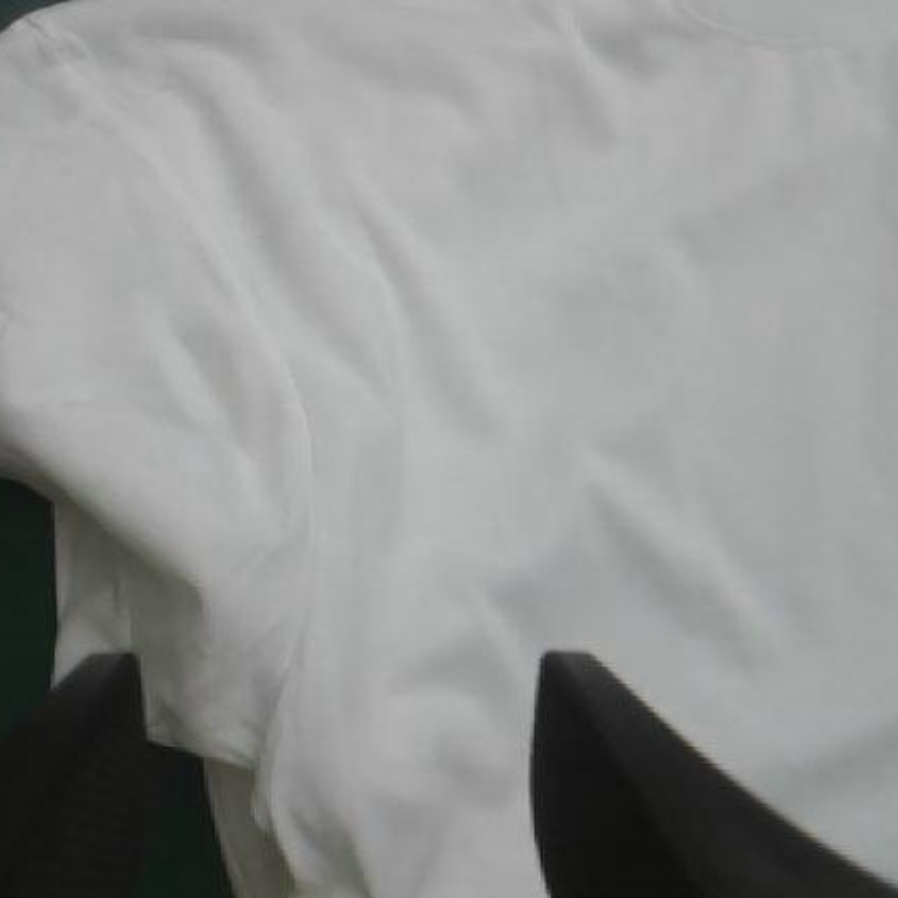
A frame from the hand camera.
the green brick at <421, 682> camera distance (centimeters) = not in this picture
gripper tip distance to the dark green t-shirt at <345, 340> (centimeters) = not in the image
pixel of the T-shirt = <560, 379>
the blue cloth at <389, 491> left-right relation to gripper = no blue cloth visible
